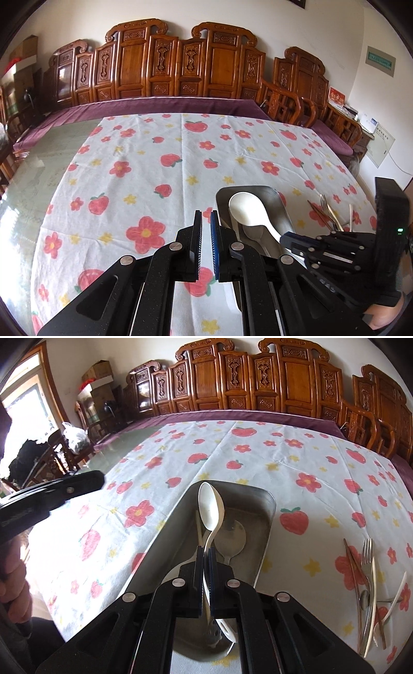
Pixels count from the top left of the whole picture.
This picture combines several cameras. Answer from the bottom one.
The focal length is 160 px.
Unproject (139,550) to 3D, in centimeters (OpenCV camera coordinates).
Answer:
(-10.5, 6.2, 23.6)

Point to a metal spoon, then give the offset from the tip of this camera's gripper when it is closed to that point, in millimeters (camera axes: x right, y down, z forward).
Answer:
[231,538], offset (33, -2, 80)

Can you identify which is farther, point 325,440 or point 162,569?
point 325,440

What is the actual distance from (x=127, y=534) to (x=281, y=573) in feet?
0.853

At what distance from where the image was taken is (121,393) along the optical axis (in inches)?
50.78

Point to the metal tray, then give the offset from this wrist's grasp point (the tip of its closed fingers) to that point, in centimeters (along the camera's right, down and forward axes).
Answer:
[268,503], offset (8.2, -4.8, 6.9)

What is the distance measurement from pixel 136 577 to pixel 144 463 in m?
0.361

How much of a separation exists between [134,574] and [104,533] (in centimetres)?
18.2

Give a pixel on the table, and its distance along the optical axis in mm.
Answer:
(297,459), 314 mm

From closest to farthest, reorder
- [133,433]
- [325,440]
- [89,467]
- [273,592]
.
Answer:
[273,592] → [325,440] → [89,467] → [133,433]

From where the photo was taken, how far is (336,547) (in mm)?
172

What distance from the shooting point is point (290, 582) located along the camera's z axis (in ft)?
0.541

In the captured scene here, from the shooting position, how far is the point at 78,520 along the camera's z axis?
32.8cm

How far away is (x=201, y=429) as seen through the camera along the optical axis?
1.666 feet

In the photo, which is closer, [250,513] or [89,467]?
[250,513]

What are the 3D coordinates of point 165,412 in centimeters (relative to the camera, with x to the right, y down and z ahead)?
(-37.8, -95.3, 126.5)

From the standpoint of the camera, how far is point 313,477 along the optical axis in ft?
0.880

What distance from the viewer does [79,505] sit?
376 millimetres

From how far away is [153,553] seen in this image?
17.6 centimetres

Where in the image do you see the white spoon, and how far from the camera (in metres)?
(210,510), 0.170 metres

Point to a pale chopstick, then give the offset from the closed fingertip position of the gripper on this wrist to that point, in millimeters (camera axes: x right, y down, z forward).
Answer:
(199, 528), offset (-10, -14, 96)

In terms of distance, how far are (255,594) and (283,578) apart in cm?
13.3
